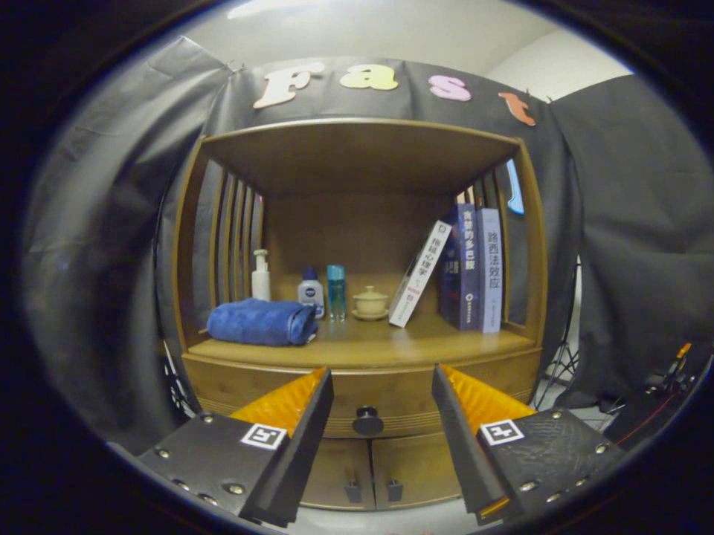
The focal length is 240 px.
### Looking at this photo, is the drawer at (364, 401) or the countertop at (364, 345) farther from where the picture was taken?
The more distant is the countertop.

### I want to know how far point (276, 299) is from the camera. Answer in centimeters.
63.2 cm.

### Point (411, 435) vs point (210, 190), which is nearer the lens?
It's point (411, 435).

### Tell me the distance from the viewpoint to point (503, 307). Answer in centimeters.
It's about 38.0 cm away.

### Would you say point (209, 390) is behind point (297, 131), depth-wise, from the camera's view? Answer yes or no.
No

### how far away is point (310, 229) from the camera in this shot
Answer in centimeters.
I'd say 64.0 cm.

